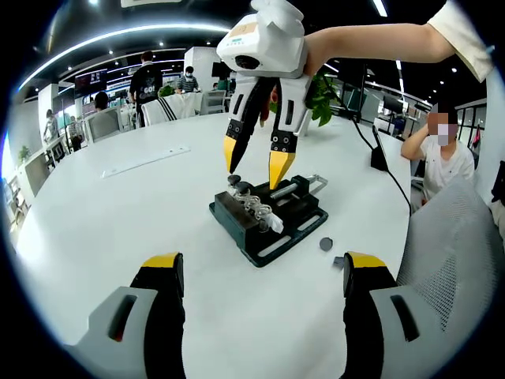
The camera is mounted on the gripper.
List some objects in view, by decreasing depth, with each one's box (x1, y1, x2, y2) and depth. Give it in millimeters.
1. computer monitor: [211, 62, 231, 80], 2980 mm
2. gray mesh chair: [200, 90, 226, 115], 2644 mm
3. green potted plant: [158, 85, 175, 97], 2277 mm
4. computer monitor: [338, 58, 366, 88], 1238 mm
5. white ruler: [102, 146, 191, 178], 465 mm
6. small gray block: [320, 238, 333, 252], 201 mm
7. small gray block: [333, 257, 344, 268], 174 mm

